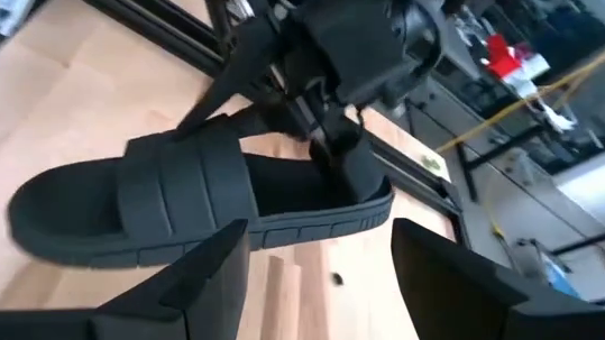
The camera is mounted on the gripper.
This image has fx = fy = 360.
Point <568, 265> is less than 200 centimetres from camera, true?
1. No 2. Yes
1
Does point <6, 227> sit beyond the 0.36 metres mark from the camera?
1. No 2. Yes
1
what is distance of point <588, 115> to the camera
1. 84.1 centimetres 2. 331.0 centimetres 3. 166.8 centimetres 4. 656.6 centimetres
2
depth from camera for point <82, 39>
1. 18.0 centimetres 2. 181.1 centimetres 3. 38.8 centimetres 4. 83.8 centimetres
3
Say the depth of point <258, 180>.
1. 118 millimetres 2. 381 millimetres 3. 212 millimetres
3
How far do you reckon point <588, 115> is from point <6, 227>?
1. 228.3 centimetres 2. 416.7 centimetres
2
